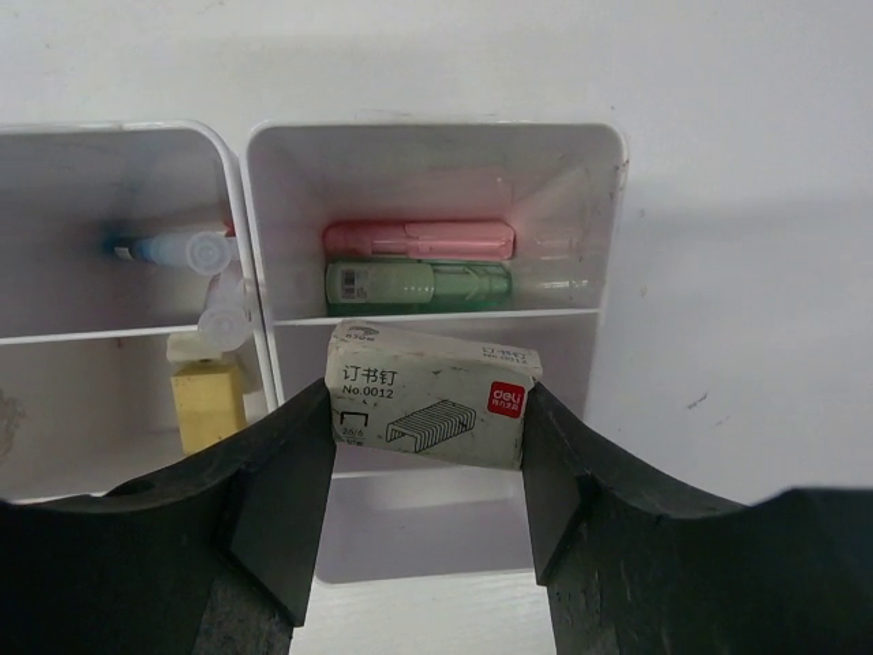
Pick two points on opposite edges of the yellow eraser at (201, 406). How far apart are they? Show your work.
Actual size: about 2.3 cm
Endpoints: (176, 411), (242, 400)
Apparent size = sqrt((242 - 176)^2 + (411 - 400)^2) = 67 px
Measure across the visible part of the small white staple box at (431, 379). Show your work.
Actual size: about 3.0 cm
Endpoints: (419, 453), (439, 336)
Apparent size = sqrt((439 - 419)^2 + (453 - 336)^2) = 119 px
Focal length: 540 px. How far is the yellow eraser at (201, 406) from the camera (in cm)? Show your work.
Distance from the camera = focal length * actual size / apparent size = 540 * 2.3 / 67 = 18.5 cm
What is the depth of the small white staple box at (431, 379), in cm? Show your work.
Distance from the camera = focal length * actual size / apparent size = 540 * 3.0 / 119 = 13.6 cm
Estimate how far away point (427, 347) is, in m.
0.136
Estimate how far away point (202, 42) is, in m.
0.248
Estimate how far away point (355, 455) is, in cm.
17.1
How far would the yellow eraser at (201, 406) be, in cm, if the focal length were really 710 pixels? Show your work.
Distance from the camera = focal length * actual size / apparent size = 710 * 2.3 / 67 = 24.4 cm
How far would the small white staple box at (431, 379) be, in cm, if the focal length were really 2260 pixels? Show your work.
Distance from the camera = focal length * actual size / apparent size = 2260 * 3.0 / 119 = 57.0 cm
